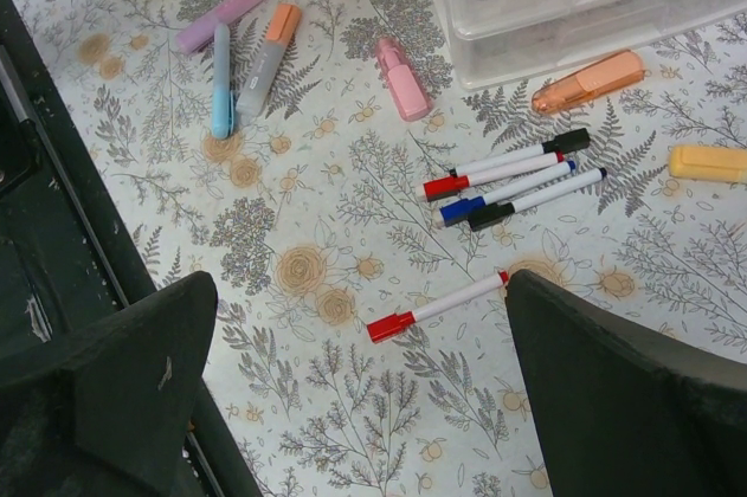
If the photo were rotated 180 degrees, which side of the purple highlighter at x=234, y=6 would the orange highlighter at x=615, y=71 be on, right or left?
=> left
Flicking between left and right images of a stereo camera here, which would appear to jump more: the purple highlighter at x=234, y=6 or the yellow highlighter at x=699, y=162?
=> the yellow highlighter
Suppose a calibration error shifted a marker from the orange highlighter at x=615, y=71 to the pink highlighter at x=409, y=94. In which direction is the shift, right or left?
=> left
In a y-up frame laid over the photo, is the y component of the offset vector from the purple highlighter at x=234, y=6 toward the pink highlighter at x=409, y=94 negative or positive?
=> negative
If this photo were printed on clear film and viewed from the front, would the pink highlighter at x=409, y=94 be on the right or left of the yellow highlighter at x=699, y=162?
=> left
